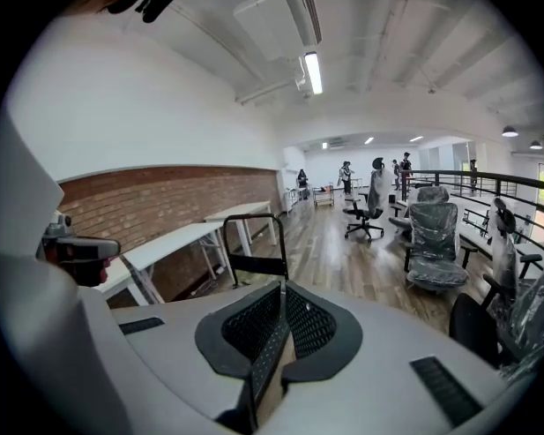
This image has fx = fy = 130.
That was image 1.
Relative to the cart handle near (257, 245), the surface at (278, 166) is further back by 1.42 m.
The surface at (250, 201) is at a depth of 2.70 m.
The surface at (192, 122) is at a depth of 1.31 m.
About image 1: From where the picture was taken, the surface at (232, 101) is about 1.95 m away.
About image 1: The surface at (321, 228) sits 2.59 m from the camera.
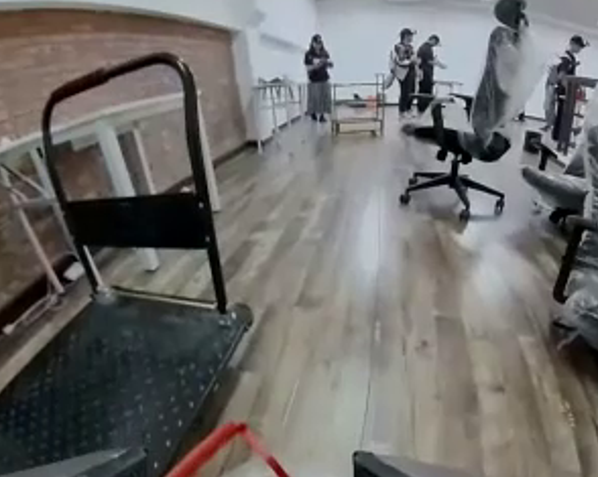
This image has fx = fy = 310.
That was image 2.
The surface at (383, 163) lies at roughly 2.86 m from the camera.
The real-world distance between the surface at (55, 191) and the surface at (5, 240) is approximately 0.74 m.
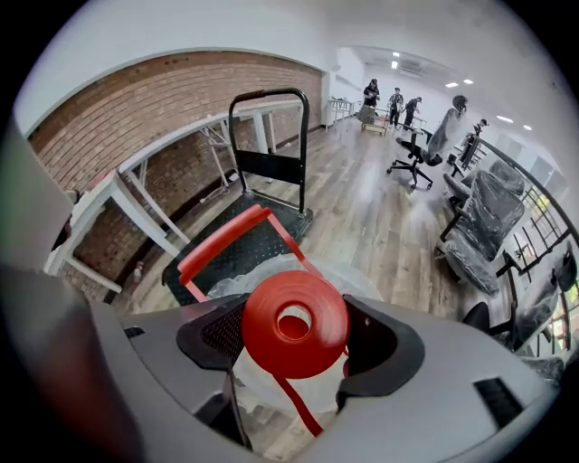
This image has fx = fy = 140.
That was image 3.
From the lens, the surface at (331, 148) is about 2.06 m away.
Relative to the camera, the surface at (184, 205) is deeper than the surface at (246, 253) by 0.45 m.
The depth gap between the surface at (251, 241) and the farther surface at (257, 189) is 0.61 m.
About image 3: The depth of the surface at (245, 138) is 1.48 m.
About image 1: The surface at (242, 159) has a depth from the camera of 2.22 m.
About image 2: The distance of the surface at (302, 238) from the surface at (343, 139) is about 2.77 m.
